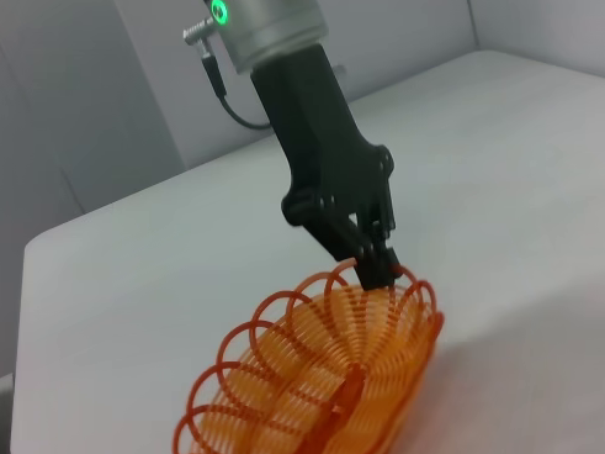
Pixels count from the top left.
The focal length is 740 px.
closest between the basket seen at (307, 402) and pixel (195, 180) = the basket seen at (307, 402)
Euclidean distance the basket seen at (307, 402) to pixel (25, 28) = 92.9 cm
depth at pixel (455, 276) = 51.7 cm
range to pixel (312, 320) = 44.3 cm
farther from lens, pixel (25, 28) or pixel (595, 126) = pixel (25, 28)
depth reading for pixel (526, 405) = 39.6 cm
